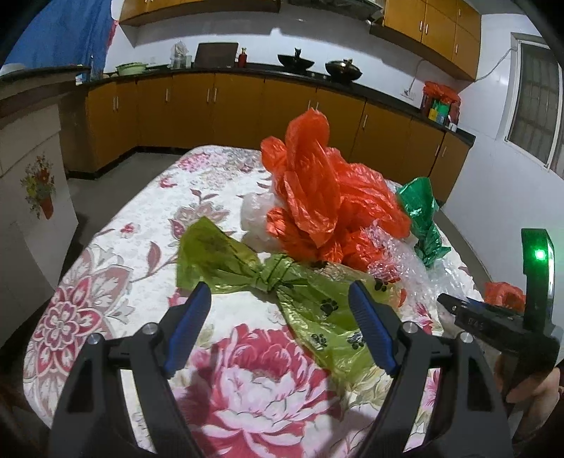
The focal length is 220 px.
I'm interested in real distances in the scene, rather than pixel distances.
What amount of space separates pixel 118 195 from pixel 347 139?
1.667 meters

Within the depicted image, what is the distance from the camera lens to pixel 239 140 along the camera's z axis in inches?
61.28

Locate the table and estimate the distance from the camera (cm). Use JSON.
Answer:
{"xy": [116, 243], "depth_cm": 19.4}

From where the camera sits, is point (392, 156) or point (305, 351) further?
point (392, 156)

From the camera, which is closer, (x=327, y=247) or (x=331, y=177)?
(x=331, y=177)

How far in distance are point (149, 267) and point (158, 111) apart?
1811 mm

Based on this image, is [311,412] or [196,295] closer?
[196,295]

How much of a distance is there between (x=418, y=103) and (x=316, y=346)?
250.8 cm

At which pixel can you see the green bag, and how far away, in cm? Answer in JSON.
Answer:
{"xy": [247, 264], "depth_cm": 17.6}

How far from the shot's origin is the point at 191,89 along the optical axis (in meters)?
1.299

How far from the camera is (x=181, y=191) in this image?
0.300m

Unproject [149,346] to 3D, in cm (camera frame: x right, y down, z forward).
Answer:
(-4.2, 3.7, 5.2)

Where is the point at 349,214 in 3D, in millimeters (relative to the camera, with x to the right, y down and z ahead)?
(67, -15, 202)

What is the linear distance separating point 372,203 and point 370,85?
2.137 m

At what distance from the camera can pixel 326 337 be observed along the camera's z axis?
154mm

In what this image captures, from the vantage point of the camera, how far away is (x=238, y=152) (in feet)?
1.457

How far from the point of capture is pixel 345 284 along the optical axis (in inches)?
6.30

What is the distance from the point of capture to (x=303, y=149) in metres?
0.161

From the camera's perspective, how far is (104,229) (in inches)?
8.10
